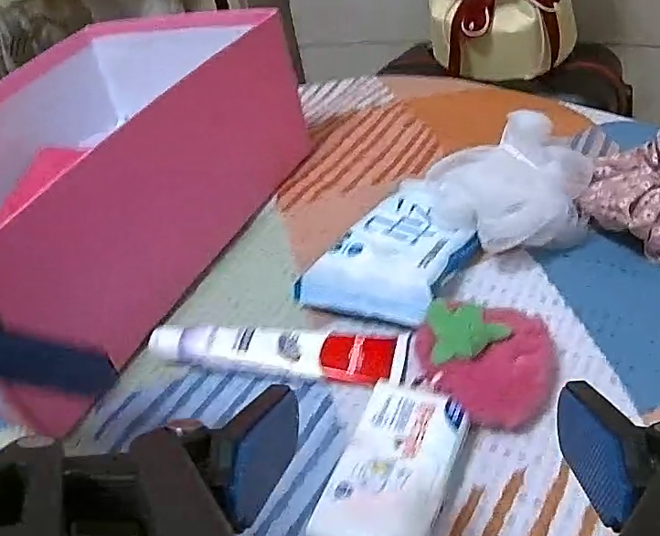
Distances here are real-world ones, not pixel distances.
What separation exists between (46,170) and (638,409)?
1.359 feet

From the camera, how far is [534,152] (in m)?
0.330

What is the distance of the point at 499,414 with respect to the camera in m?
0.262

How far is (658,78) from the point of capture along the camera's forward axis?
0.939 meters

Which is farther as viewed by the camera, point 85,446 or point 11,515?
point 85,446

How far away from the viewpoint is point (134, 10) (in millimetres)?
1267

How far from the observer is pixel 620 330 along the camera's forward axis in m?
0.304

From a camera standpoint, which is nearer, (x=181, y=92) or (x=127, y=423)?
(x=127, y=423)

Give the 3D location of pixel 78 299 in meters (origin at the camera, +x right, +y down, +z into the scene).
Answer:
(-0.125, 0.016, 0.321)

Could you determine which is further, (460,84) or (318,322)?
(460,84)

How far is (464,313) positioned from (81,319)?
0.608 feet

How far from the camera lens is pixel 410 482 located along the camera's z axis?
0.805ft

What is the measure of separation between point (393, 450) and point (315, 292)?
0.110 metres

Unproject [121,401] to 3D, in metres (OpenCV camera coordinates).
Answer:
(-0.109, 0.069, 0.338)

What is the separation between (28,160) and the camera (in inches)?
19.64

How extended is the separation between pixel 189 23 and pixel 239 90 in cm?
10.5

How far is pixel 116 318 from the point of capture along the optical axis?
346 millimetres
